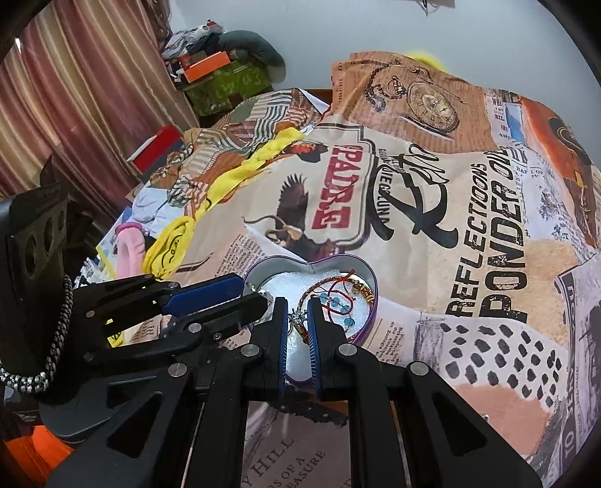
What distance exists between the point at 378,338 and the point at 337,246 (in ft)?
0.30

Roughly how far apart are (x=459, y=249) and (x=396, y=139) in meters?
0.28

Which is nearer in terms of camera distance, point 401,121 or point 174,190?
point 401,121

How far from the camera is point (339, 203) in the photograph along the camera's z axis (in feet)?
0.76

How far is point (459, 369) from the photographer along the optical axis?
0.10 m

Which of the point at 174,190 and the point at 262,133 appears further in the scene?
the point at 262,133

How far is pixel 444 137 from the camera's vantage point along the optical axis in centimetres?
34.5

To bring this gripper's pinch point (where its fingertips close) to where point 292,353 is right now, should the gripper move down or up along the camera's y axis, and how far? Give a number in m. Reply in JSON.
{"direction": "down", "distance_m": 0.035}

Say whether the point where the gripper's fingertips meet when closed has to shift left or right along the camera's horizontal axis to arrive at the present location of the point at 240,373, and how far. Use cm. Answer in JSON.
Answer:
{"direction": "left", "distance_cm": 1.8}

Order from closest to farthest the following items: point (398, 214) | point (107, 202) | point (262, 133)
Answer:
1. point (398, 214)
2. point (262, 133)
3. point (107, 202)

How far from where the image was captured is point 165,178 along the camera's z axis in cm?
70.3

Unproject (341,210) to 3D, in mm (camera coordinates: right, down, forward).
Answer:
(49, -38, 227)

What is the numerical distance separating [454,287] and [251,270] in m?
0.17

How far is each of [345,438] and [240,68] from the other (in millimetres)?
1662

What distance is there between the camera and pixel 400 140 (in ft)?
1.18

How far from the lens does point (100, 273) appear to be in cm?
64.2

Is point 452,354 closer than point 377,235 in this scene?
Yes

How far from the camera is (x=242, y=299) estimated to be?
13.1cm

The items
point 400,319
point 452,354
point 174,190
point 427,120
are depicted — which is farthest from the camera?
point 174,190

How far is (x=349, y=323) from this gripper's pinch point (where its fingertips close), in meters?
0.05

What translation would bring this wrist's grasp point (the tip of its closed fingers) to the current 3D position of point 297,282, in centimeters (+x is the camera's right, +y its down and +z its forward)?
(0.3, -0.9, 5.3)

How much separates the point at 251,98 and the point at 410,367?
3.863ft

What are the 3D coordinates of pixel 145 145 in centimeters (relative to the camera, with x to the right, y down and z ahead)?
(-69.5, -48.8, 86.1)

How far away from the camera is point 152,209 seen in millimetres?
629

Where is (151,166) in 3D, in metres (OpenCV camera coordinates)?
(-0.663, -0.387, 0.897)

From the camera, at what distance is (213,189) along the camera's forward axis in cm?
40.9

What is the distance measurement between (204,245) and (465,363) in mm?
291
